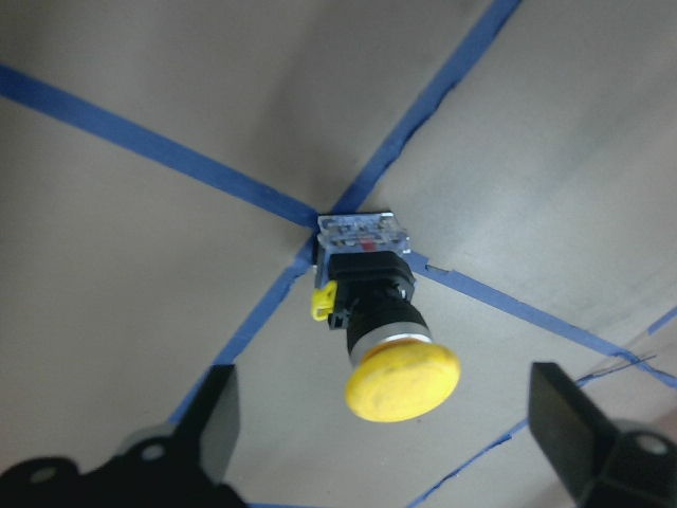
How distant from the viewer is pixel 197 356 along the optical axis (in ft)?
0.776

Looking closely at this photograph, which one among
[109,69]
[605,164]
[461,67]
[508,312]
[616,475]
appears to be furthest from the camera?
[508,312]

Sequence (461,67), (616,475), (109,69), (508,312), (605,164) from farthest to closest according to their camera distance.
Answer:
1. (508,312)
2. (605,164)
3. (461,67)
4. (109,69)
5. (616,475)

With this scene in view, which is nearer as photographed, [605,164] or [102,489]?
[102,489]

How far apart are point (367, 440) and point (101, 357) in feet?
0.601

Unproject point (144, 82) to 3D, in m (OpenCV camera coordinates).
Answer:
(-0.061, -0.051, 0.149)

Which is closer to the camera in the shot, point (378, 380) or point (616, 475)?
point (616, 475)

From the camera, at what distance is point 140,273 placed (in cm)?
19.7

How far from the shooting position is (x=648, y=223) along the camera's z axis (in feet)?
0.807

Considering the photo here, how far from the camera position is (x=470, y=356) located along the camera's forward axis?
291mm

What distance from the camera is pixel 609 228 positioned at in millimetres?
242

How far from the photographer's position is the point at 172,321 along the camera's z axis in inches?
8.58

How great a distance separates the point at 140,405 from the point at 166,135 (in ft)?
0.507

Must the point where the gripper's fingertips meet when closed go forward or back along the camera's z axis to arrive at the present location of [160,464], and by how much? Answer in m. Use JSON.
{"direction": "back", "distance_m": 0.064}

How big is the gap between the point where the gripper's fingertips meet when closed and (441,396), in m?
0.021

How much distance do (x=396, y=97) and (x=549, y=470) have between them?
40.7cm

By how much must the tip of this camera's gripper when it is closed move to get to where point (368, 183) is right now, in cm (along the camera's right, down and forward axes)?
(-0.3, -6.5, 3.3)

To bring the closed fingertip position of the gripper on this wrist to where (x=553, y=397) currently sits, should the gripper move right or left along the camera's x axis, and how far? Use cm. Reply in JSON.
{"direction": "right", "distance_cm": 4.1}

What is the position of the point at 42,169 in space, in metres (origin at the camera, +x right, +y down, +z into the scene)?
(-0.099, -0.027, 0.160)

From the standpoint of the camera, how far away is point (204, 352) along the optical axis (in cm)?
23.6

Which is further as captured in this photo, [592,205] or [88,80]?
[592,205]

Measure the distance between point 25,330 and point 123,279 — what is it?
0.049 meters

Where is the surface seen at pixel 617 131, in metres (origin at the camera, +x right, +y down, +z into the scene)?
(0.111, -0.049, 0.202)

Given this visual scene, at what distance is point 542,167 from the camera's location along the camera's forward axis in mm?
206

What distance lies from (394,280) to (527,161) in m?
0.078

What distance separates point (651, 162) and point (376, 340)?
0.515 feet

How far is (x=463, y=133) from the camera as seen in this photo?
186 millimetres
